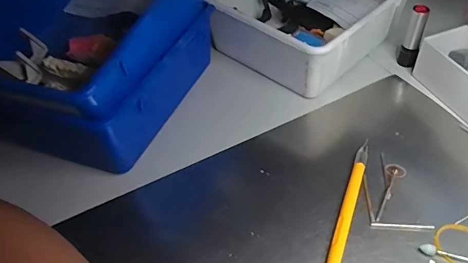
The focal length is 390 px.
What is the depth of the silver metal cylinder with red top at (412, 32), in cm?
38.5
